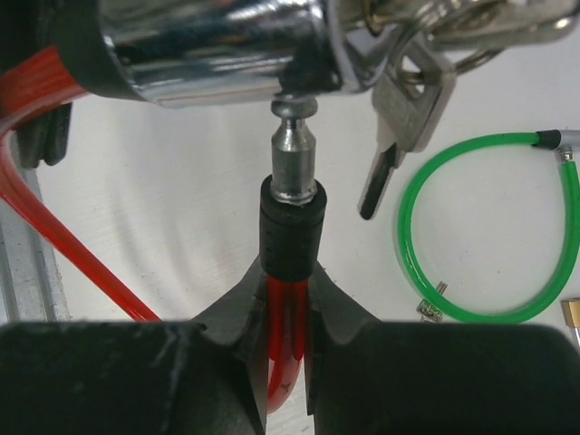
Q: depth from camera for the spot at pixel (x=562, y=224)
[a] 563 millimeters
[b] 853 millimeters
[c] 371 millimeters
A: c
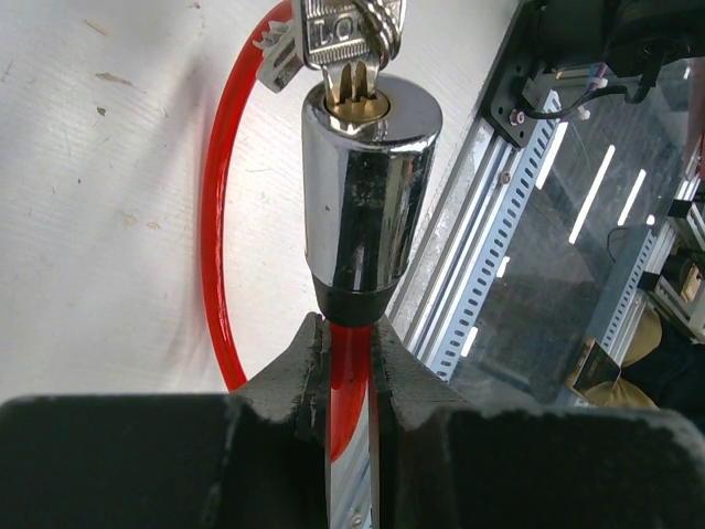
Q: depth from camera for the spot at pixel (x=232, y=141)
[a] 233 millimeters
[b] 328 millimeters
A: a
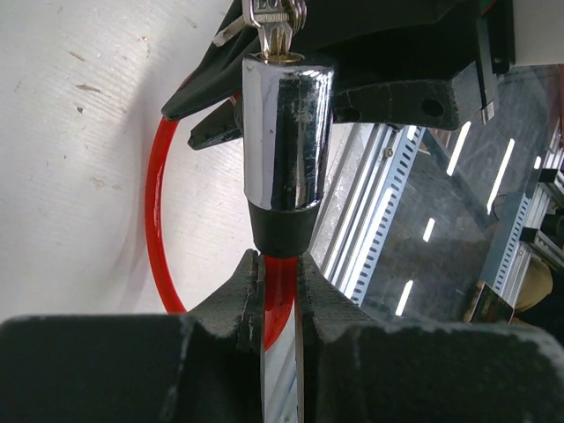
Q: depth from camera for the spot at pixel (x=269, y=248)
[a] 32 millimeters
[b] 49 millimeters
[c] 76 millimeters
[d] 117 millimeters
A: d
